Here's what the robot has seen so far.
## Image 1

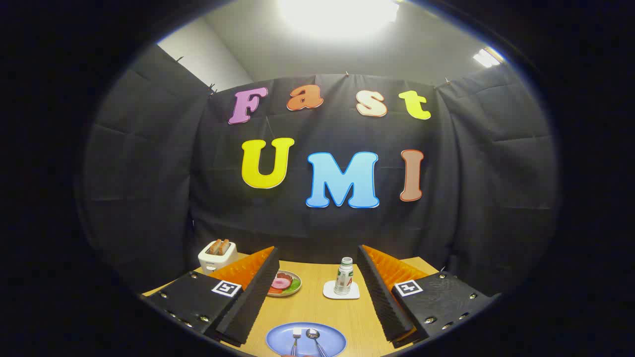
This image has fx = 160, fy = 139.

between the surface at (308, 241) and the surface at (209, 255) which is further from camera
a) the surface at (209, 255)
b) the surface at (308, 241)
b
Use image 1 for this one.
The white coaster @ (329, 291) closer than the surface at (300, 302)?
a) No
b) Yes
a
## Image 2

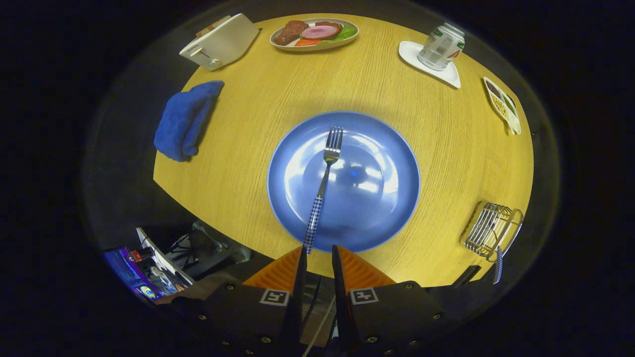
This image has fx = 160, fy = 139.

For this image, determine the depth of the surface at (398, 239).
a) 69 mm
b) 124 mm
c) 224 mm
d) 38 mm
c
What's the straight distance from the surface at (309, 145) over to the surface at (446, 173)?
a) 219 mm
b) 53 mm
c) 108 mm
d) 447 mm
a
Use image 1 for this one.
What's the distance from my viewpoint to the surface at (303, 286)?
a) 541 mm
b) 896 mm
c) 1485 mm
a
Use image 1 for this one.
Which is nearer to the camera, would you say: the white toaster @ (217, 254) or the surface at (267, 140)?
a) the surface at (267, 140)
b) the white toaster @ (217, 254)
b
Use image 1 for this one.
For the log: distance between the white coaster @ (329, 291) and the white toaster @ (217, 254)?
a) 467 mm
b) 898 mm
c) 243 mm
a
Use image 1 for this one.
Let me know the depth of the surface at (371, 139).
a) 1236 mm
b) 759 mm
b
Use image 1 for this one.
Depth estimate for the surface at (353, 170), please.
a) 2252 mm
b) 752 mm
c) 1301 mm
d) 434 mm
b
